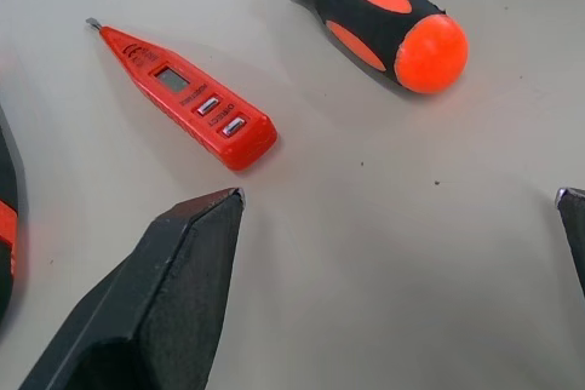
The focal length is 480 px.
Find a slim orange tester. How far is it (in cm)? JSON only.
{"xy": [230, 127], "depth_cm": 13.2}
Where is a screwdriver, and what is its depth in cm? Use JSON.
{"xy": [380, 18], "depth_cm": 13.3}
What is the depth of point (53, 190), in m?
0.151
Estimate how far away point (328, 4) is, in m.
0.148
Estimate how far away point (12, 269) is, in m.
0.133
